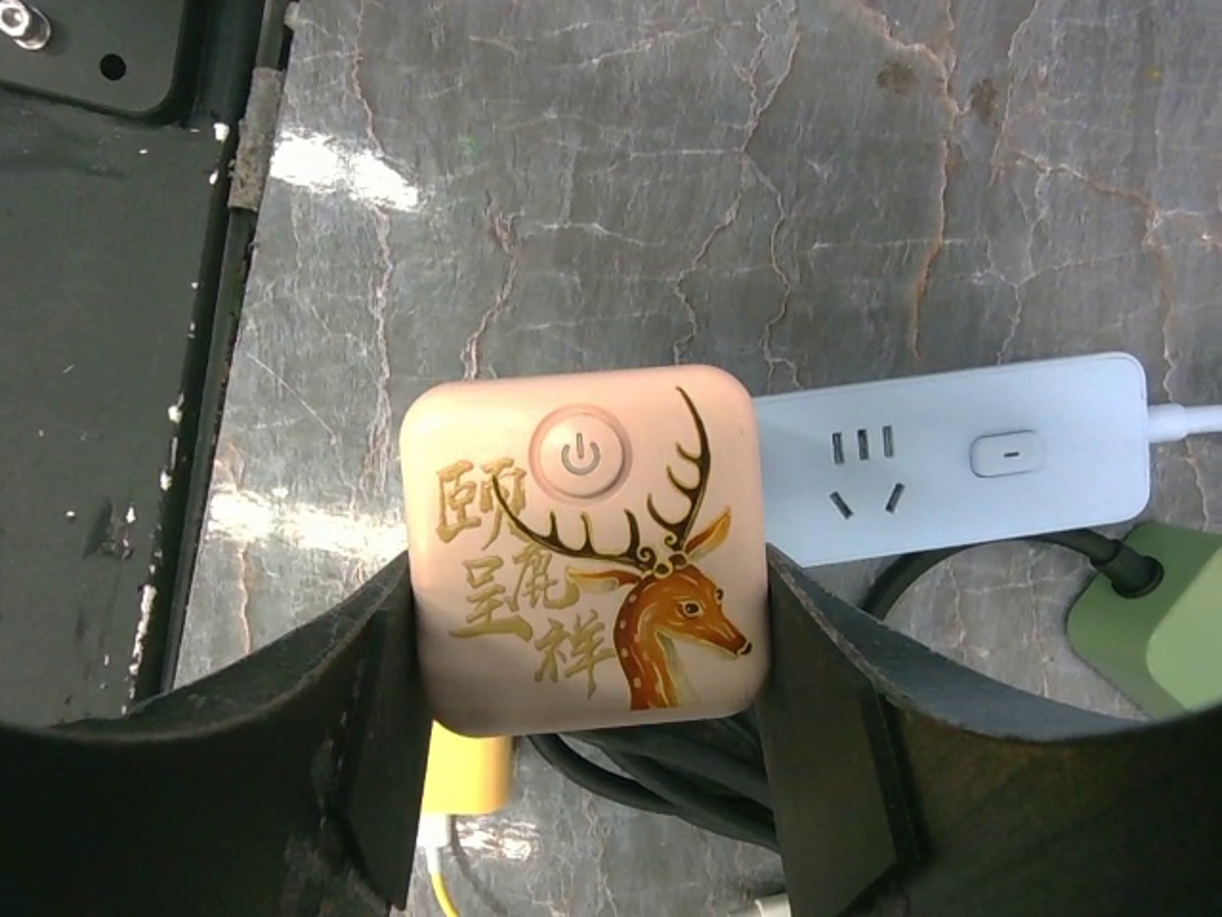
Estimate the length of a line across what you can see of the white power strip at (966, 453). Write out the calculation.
Real span: about 4.3 cm
Endpoints: (956, 373), (978, 542)
Apparent span = sqrt((978 - 956)^2 + (542 - 373)^2) = 170 px
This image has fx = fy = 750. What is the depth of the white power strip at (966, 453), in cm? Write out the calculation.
Distance from the camera = focal length * real span / apparent span = 750 * 4.3 / 170 = 19.0 cm
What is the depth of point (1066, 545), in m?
0.202
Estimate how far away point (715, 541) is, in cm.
11.5
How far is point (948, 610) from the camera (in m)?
0.219
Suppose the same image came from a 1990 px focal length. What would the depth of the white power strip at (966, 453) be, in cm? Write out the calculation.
Distance from the camera = focal length * real span / apparent span = 1990 * 4.3 / 170 = 50.3 cm
